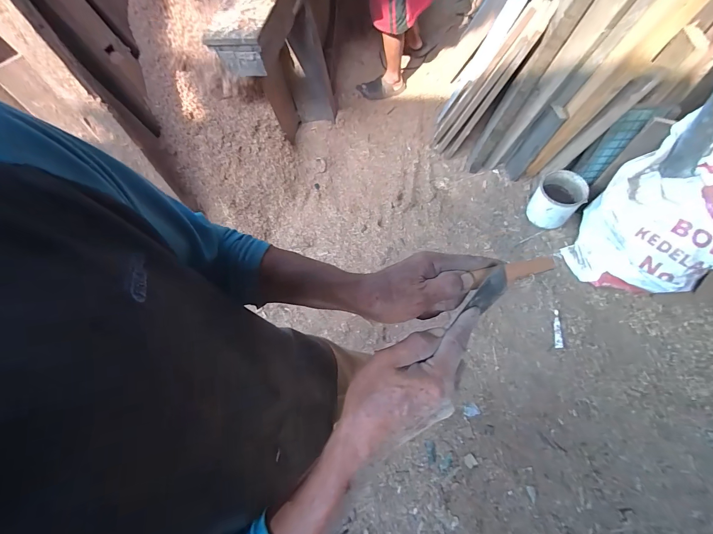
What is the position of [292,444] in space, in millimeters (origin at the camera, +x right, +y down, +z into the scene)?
(-76, 214, 391)

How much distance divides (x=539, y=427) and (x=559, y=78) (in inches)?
50.16

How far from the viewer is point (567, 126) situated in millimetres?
1292

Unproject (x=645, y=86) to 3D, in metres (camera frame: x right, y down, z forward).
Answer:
(0.965, -0.603, 1.088)

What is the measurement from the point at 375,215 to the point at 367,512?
119.3cm

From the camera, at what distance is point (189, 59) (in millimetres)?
1268

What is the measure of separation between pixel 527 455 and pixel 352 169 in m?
1.45

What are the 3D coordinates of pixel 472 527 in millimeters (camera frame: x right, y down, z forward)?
(390, 880, 1098)

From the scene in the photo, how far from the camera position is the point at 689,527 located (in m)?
1.09

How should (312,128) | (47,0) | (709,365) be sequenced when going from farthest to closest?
(312,128) > (709,365) > (47,0)

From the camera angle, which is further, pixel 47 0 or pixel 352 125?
pixel 352 125

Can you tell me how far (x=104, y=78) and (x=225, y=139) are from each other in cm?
46.4

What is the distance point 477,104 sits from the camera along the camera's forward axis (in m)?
1.39

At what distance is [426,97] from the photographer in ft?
6.05

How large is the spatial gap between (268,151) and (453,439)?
1.46 metres

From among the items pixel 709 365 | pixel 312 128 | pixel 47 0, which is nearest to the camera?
pixel 47 0

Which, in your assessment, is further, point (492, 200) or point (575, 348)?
point (492, 200)

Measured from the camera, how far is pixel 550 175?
1.37 metres

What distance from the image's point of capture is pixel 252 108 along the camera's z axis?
145.4 cm

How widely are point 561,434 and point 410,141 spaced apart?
57.77 inches

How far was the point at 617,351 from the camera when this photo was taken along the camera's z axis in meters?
1.30

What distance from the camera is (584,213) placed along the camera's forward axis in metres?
1.38

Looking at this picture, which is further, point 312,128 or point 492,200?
point 312,128
